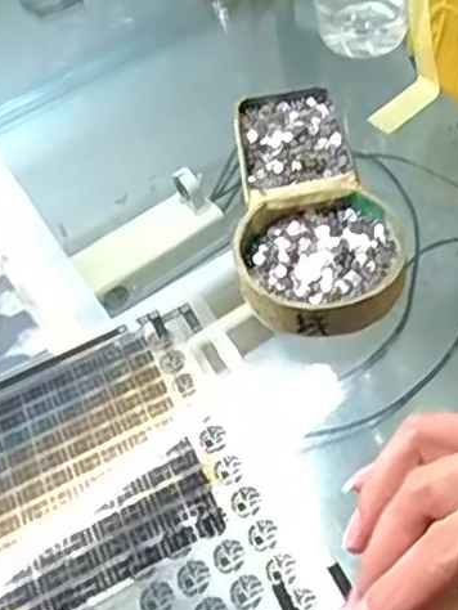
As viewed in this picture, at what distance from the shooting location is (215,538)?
296 mm

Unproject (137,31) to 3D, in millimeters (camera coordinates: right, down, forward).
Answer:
(-101, -303, 811)

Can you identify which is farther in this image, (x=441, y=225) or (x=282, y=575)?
(x=441, y=225)

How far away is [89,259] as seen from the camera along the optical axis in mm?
611

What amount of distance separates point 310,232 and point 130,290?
250mm

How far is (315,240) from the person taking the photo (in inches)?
14.59

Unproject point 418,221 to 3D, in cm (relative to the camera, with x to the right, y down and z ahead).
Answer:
(16.1, -7.0, 61.0)

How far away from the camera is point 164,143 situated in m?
0.722

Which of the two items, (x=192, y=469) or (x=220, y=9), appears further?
(x=220, y=9)

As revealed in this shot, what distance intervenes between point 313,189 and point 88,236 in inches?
13.04

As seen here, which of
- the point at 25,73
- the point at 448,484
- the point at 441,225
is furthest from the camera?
the point at 25,73

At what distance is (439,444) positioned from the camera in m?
0.265

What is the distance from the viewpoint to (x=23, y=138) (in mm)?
788

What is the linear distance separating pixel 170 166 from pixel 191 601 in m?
0.480

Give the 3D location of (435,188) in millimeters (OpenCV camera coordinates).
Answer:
(178, -101, 619)

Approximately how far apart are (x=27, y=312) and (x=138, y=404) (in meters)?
0.089

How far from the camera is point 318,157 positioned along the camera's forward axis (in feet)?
1.346

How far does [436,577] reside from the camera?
0.752 ft

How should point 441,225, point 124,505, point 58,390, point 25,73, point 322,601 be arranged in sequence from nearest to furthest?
point 322,601, point 124,505, point 58,390, point 441,225, point 25,73

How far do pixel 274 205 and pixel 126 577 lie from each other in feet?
0.595

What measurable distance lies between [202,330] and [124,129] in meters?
0.456

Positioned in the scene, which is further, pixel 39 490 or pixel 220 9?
pixel 220 9

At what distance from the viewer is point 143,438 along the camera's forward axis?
12.61 inches
